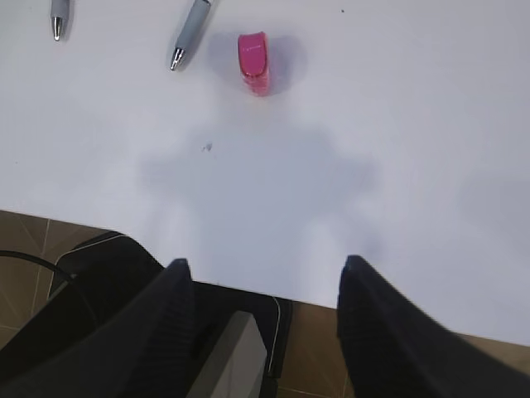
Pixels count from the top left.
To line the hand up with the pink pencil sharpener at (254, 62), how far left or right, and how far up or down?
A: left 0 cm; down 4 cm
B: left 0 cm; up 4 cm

B

